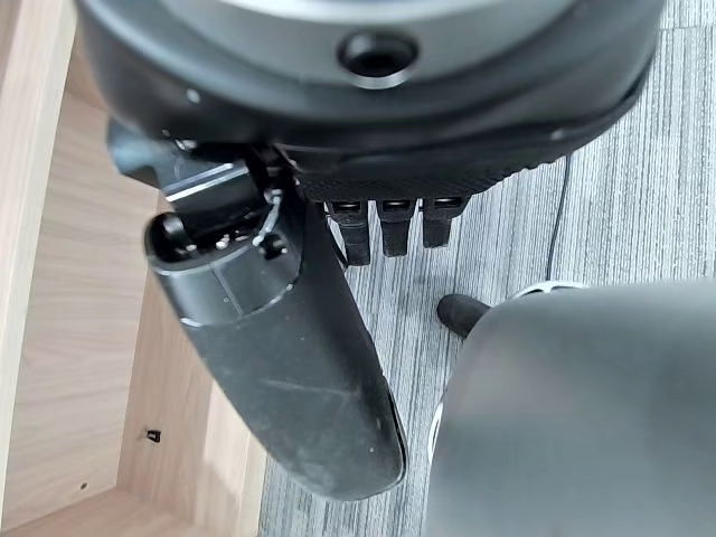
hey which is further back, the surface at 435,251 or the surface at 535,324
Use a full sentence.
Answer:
Between the surface at 435,251 and the surface at 535,324, the more distant from the lens is the surface at 435,251.
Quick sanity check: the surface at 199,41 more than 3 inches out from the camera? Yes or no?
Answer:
No.
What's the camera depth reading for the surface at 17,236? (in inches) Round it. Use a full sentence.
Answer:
From the lens, the surface at 17,236 is about 11 inches away.
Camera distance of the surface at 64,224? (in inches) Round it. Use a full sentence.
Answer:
The estimated depth of the surface at 64,224 from the camera is 20 inches.
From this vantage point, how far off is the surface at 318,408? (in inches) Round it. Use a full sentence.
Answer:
From the lens, the surface at 318,408 is about 3 inches away.
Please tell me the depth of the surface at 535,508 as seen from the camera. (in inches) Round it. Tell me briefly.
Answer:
The depth of the surface at 535,508 is 4 inches.
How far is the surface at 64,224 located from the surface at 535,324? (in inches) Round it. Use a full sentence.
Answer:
The distance from the surface at 64,224 to the surface at 535,324 is 25 inches.
